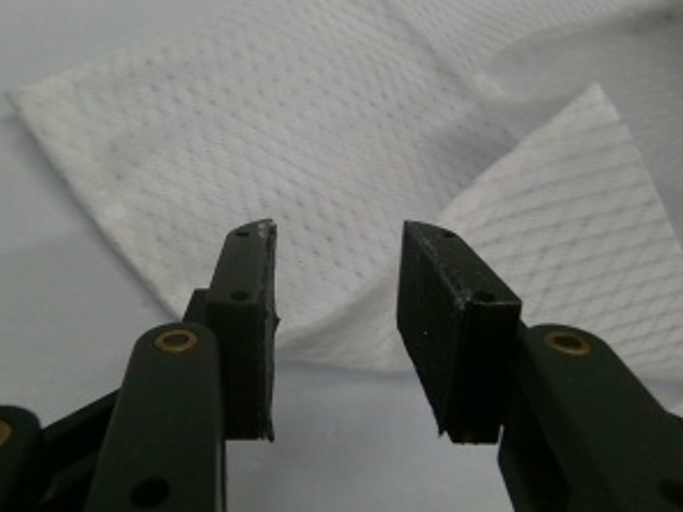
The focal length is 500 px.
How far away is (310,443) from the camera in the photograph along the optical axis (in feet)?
0.421

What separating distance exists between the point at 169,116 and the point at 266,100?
0.107 feet

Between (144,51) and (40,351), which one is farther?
(144,51)

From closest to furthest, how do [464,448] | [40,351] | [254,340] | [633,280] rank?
[254,340] → [40,351] → [464,448] → [633,280]

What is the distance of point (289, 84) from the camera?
0.551ft

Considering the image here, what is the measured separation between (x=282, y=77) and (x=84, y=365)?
0.362ft

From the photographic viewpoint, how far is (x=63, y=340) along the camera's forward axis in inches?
4.49

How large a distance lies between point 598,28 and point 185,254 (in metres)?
0.224

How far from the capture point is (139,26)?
15.3 centimetres

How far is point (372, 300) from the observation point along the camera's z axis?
0.146 metres

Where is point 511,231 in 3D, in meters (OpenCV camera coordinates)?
(0.050, -0.007, 0.156)

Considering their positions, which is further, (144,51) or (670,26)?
(670,26)

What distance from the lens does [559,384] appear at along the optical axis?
6.7cm

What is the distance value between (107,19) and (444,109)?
120 millimetres

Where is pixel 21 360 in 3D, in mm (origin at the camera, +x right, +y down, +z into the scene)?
(-75, 25, 109)

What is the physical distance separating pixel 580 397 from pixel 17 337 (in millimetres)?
115

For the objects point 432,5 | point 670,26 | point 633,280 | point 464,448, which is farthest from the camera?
point 670,26

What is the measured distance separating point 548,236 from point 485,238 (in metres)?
0.021

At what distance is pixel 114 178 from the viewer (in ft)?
0.435

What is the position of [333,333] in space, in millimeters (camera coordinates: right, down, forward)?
(-3, 21, 139)

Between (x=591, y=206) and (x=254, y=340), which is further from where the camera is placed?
(x=591, y=206)

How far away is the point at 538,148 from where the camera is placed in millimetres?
157

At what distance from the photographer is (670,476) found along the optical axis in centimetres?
5.4
